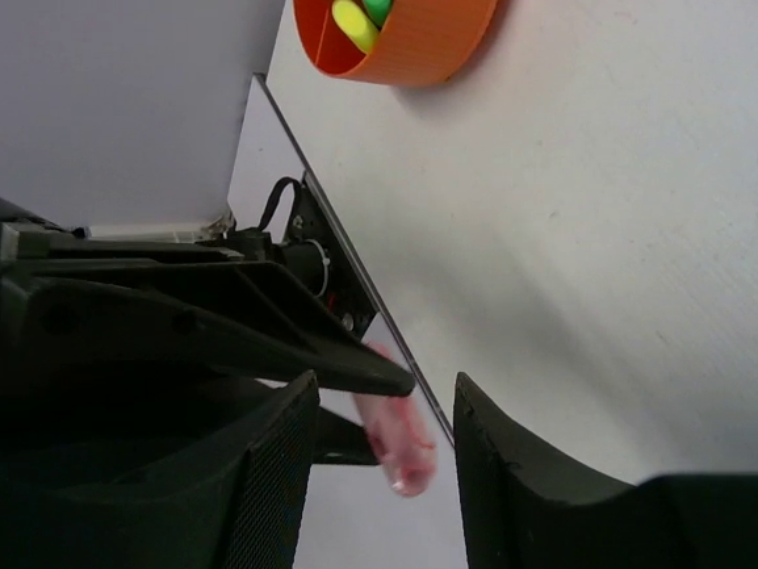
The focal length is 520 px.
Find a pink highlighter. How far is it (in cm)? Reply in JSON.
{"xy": [400, 436], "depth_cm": 17.4}
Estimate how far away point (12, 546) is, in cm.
3.7
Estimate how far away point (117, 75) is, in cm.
61.2
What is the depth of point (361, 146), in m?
0.511
